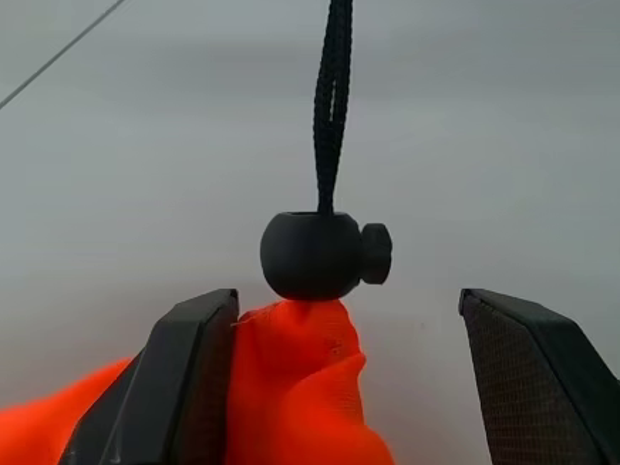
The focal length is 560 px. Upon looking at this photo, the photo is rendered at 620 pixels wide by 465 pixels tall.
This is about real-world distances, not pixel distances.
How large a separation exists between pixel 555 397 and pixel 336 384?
0.03 m

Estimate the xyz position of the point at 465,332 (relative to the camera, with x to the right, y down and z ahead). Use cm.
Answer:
(2.4, 1.6, 8.8)

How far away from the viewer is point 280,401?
3.48 inches

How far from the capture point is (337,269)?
0.289ft

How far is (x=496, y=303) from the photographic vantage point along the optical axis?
9.4 cm

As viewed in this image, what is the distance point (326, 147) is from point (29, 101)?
0.16m

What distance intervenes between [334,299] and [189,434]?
3.7 centimetres

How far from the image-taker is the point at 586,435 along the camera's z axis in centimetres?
6.1

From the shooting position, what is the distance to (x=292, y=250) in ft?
0.29

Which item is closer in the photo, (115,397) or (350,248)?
(115,397)

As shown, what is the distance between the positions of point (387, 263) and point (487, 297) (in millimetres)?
21

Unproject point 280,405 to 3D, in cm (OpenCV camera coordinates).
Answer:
(-0.5, 2.8, 8.8)

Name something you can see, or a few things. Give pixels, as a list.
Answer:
- black cord lock (322, 253)

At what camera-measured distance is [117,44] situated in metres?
0.23

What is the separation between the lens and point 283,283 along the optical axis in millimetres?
89

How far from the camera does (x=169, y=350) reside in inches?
3.05
